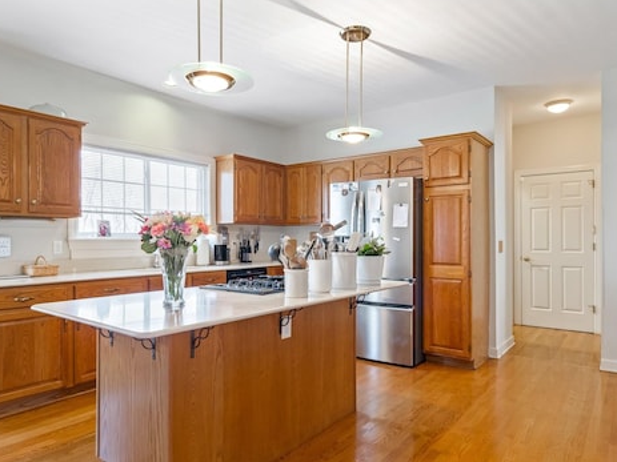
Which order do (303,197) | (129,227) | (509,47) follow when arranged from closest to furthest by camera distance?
(509,47), (129,227), (303,197)

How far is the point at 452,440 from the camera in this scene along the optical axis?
2578mm

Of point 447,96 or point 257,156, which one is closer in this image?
point 447,96

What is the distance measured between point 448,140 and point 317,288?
2.34 metres

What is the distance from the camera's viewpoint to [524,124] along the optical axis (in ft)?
19.1

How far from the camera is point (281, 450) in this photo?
2372 millimetres

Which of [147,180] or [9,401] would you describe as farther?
[147,180]

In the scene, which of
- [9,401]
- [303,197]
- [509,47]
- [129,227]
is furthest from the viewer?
[303,197]

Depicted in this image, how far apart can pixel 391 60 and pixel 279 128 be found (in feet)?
8.16

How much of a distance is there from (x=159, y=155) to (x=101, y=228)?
96 centimetres

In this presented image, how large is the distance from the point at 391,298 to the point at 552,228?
2.80m

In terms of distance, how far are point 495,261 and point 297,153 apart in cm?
281

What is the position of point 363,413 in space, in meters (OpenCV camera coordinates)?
(0.37, 1.23, 2.98)

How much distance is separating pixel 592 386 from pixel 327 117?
12.7 ft

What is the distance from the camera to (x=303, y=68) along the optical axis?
387 cm

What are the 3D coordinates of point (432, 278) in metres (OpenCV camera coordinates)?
(1.17, 0.46, 4.20)

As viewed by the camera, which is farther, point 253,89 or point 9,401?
point 253,89

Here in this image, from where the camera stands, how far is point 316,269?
244cm

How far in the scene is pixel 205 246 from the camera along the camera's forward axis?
4.84m

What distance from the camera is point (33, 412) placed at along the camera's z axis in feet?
9.70

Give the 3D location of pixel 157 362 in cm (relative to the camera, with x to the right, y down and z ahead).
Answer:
(-63, 55, 182)

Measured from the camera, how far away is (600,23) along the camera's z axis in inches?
123

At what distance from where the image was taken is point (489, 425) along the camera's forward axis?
9.15 feet
